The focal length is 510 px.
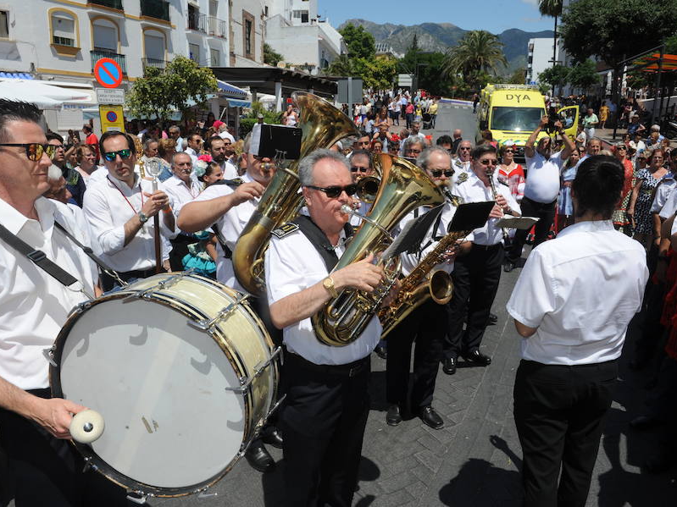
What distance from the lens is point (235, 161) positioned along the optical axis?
796 centimetres

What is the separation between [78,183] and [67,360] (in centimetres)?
619

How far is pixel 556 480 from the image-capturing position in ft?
8.90

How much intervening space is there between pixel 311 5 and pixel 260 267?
80.7m

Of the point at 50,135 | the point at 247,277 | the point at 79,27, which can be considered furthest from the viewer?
the point at 79,27

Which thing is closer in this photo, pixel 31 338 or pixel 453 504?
pixel 31 338

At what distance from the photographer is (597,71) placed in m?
51.5

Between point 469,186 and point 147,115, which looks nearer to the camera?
point 469,186

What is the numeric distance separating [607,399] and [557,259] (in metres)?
0.82

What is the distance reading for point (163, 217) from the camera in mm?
4583

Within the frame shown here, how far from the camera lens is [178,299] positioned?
209 centimetres

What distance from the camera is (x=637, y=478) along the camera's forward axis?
3568mm

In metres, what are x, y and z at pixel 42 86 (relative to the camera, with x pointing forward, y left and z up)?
(10.54, 6.02, 3.40)

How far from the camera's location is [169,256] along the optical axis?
5.17m

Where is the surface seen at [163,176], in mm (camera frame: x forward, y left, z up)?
(5823, 1973, 873)

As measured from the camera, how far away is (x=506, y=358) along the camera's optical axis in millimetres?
5499

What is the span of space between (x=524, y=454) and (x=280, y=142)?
7.43 feet

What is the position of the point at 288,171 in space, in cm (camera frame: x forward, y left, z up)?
(313, 30, 50)

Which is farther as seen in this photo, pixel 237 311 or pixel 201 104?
pixel 201 104

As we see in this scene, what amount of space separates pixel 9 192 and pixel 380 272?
1654mm

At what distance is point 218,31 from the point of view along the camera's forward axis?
3658cm

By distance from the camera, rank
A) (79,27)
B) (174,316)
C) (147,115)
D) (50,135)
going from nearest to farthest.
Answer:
(174,316) < (50,135) < (147,115) < (79,27)

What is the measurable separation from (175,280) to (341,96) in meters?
9.58
